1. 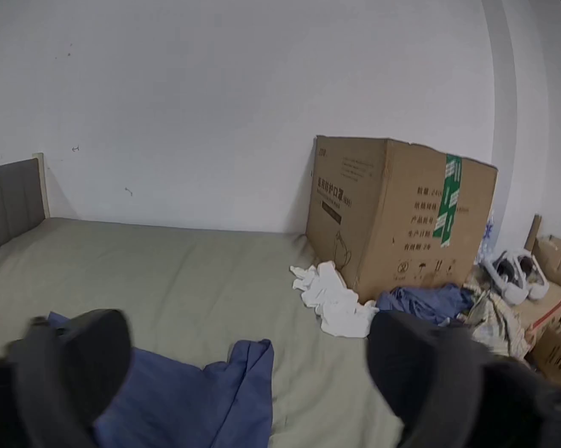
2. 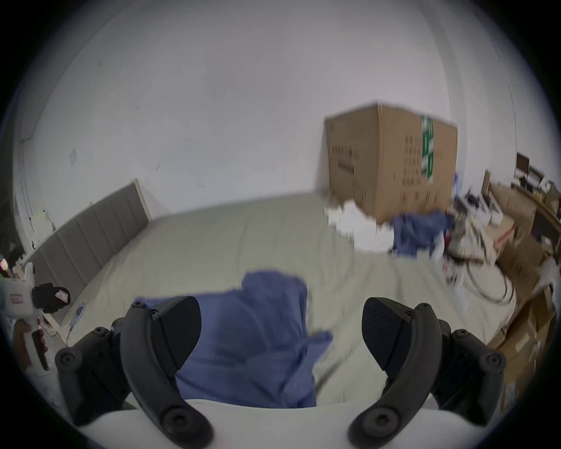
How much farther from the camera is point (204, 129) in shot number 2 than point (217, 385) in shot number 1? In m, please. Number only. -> 0.547
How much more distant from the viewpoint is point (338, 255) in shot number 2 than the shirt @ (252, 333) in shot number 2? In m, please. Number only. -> 0.210
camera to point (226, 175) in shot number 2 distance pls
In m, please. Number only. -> 1.091
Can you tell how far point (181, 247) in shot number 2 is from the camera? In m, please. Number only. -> 0.698
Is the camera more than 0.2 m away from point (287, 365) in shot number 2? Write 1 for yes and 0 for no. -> 1
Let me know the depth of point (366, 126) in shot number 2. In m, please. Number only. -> 0.515
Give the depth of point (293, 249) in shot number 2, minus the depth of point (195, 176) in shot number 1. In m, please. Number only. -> -0.489
